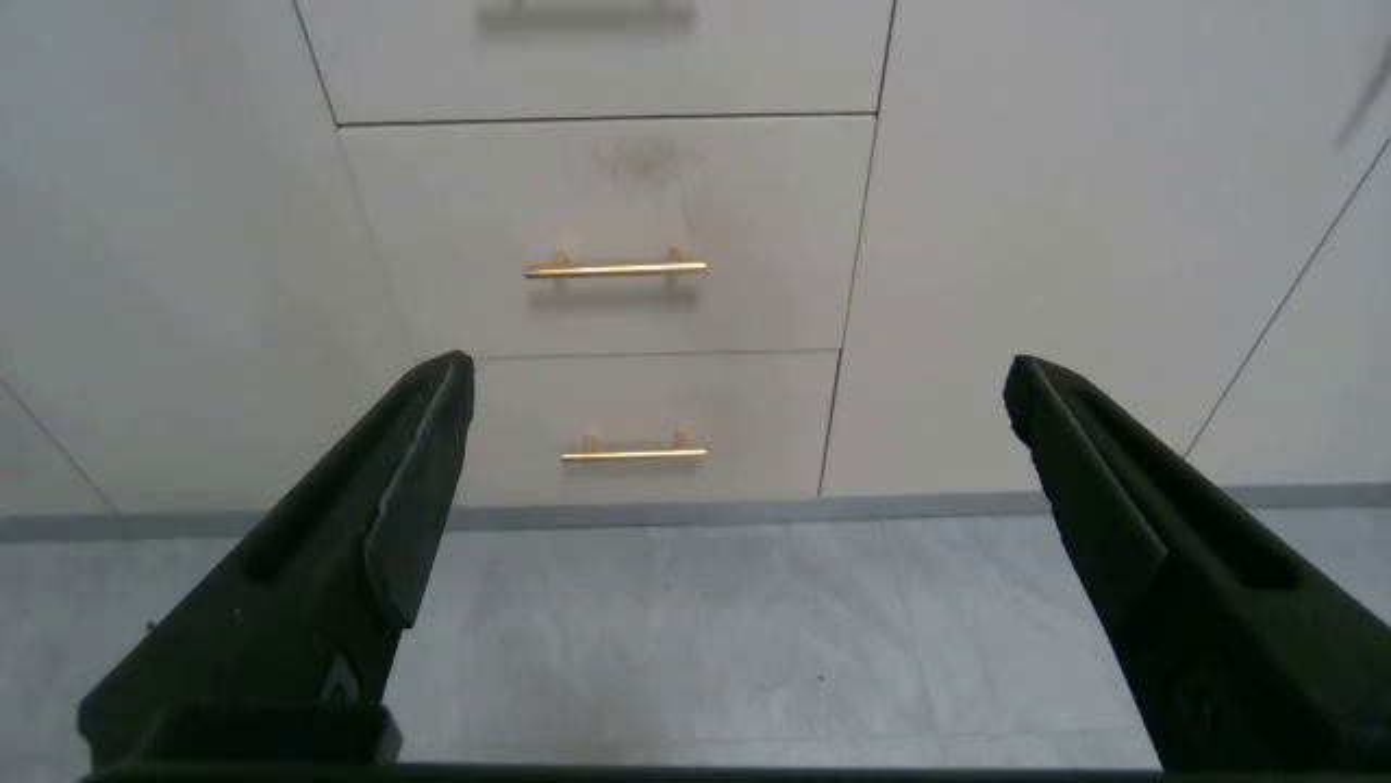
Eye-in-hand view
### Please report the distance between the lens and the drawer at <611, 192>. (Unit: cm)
It's roughly 60.1 centimetres from the lens.

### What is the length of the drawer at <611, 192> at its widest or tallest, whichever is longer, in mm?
Looks like 420 millimetres.

